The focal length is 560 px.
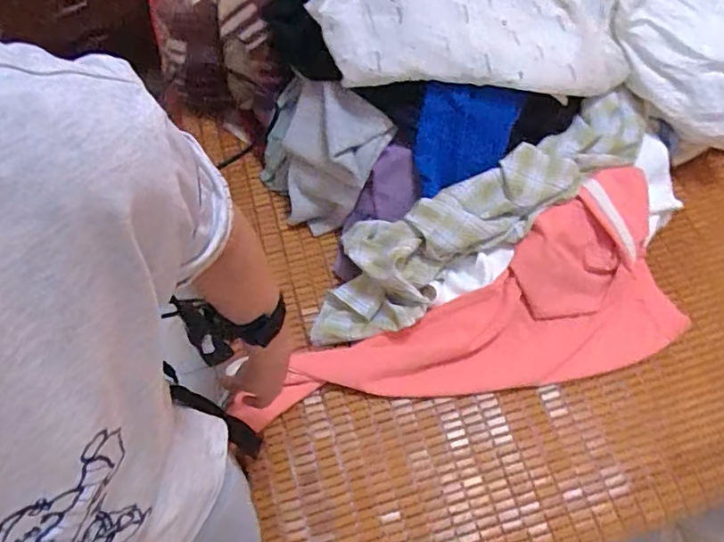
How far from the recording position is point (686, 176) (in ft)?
3.412

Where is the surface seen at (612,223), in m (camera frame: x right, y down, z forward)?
(0.398, -0.076, 0.894)

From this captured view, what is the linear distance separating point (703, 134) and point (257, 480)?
925mm

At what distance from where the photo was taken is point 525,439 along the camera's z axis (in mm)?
840

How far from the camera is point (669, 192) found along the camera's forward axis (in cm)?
100.4

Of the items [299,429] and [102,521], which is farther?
[299,429]

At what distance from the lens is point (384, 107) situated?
0.891 metres

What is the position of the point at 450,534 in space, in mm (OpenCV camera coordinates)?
(124, 368, 784)

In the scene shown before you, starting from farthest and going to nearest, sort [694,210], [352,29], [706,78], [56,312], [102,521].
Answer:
[694,210]
[706,78]
[352,29]
[102,521]
[56,312]

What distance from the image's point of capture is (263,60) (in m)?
0.994

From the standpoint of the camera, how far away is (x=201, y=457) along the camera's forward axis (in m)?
0.538

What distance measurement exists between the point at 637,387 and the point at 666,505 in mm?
168

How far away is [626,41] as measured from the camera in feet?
3.039

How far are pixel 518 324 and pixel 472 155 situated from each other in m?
0.280

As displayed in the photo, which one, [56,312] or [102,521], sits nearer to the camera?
[56,312]

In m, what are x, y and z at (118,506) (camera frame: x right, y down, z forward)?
(-0.148, 0.143, 0.341)

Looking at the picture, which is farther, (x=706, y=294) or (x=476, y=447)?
(x=706, y=294)

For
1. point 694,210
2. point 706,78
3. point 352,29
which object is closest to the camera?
point 352,29

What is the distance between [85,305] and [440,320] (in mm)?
720

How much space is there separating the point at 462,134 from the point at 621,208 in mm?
306

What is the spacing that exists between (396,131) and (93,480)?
73.8 cm

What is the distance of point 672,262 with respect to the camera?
0.964m

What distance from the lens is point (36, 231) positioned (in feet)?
0.622
